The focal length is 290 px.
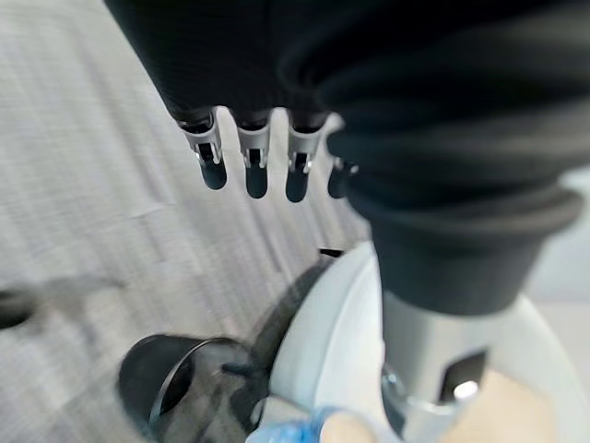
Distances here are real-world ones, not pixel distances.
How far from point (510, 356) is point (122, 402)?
93.3cm

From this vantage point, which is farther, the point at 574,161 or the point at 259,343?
the point at 259,343

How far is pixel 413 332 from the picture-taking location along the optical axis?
6.7cm

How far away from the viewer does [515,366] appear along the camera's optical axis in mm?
759

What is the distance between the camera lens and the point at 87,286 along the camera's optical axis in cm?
52.3

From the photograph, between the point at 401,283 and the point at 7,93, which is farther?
the point at 7,93

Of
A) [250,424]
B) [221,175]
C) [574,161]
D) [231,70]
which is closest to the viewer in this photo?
[574,161]

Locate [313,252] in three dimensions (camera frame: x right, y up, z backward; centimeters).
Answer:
(4.5, -4.9, -101.3)

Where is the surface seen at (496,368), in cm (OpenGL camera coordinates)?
(50.1, -33.4, -73.9)

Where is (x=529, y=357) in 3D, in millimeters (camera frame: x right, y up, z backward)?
(658, -343, -827)

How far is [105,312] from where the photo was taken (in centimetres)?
53.9

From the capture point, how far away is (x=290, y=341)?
2.304 ft

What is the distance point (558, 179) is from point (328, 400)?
1.888 ft

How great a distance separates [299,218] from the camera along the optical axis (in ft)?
3.211

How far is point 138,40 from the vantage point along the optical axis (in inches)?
2.55

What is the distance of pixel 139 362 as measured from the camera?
0.526 m

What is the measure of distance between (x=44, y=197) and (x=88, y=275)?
0.492 feet

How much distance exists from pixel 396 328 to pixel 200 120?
0.110m

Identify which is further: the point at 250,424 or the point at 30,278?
the point at 250,424

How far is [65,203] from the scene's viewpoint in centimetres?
51.3

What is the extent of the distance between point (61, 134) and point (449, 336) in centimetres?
68.5

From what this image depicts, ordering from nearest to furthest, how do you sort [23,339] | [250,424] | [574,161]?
[574,161]
[23,339]
[250,424]

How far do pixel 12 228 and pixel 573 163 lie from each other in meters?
0.653
